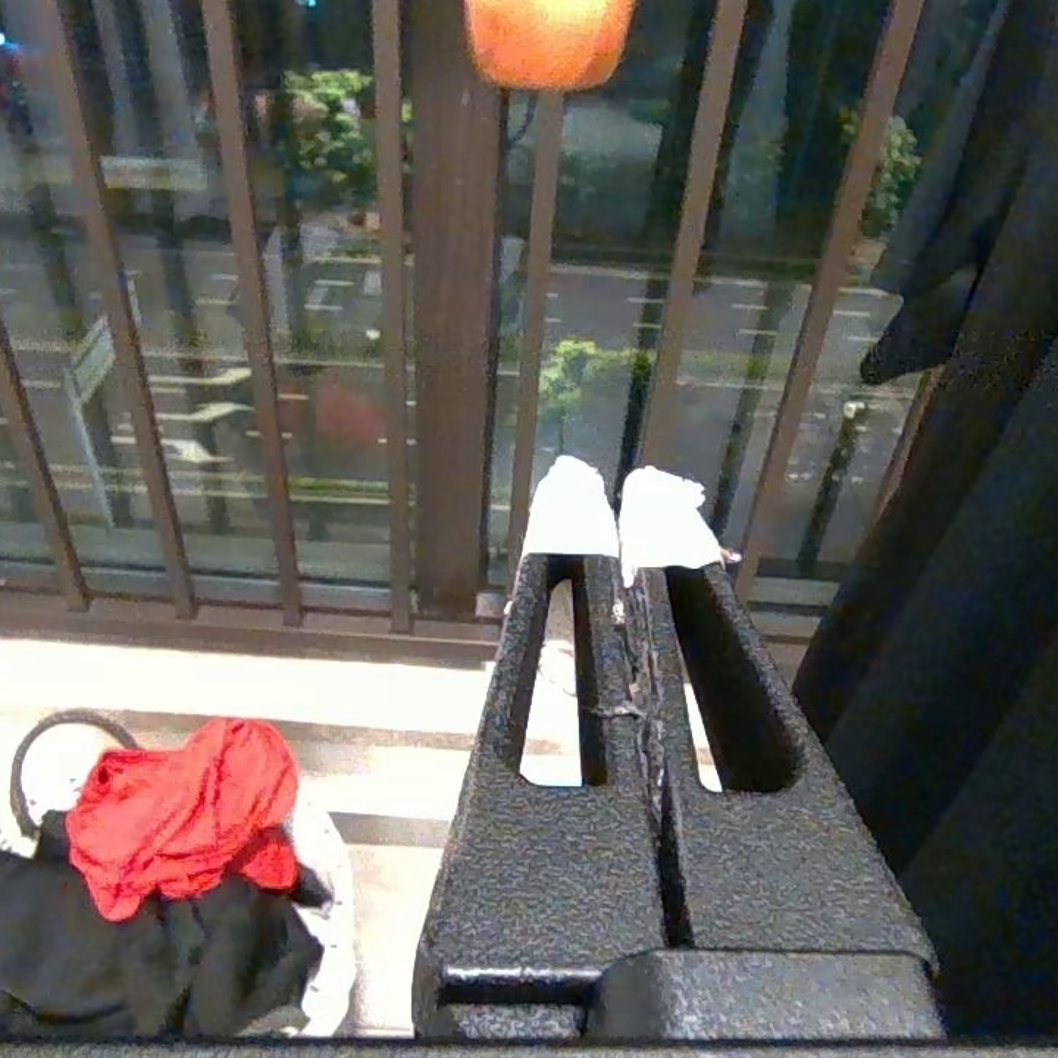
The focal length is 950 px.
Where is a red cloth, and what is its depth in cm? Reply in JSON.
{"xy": [178, 813], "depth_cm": 87.3}
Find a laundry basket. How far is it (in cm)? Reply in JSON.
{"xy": [66, 739], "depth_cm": 96.3}
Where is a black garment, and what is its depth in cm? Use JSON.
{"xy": [184, 972], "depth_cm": 81.6}
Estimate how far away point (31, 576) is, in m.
1.181
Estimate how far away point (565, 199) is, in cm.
82.3
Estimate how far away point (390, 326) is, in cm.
92.1
